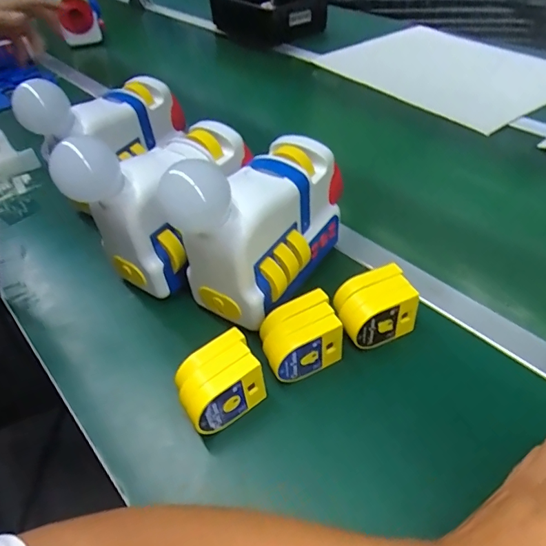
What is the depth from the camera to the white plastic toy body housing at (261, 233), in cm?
47.6
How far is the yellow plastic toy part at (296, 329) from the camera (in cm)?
44.1
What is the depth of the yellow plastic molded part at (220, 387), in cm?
41.2
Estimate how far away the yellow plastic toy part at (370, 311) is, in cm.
45.9
